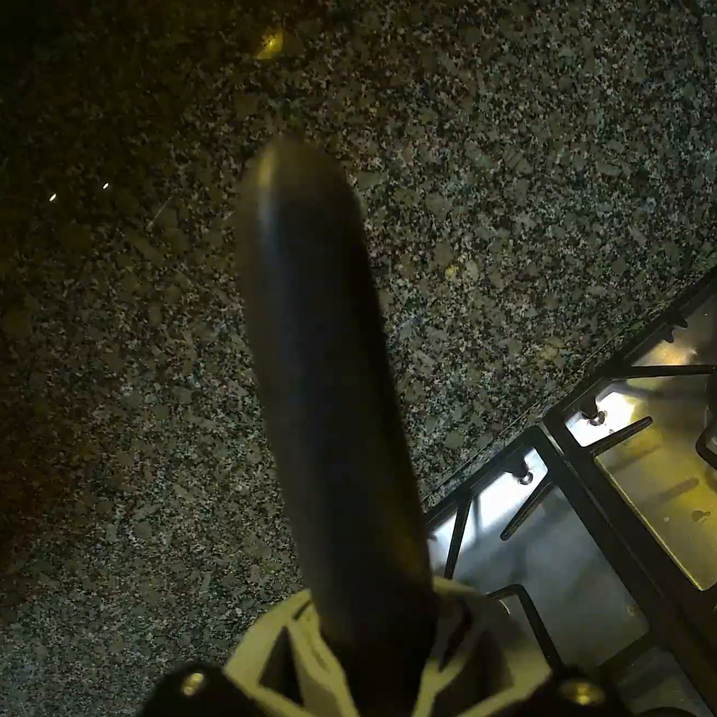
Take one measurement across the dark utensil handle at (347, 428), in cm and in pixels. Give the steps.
Actual size ≈ 2.1 cm
Endpoints: (270, 445), (400, 418)
Size in pixels = √((400 - 270)² + (445 - 418)²) = 133 px
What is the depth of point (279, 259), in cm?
7.3
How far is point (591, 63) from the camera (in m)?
0.409
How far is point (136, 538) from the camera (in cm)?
56.4
